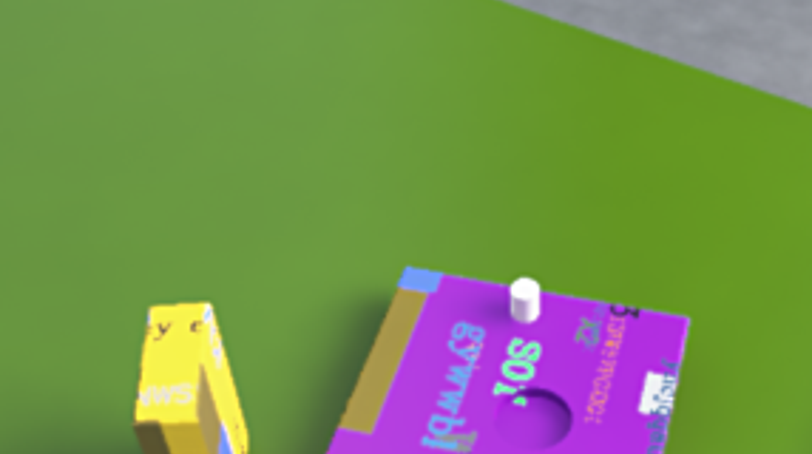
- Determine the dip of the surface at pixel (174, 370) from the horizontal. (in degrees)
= 0
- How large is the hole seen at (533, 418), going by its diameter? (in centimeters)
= 2
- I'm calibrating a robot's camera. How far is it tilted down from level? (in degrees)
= 43
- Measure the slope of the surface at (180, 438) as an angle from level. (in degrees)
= 90
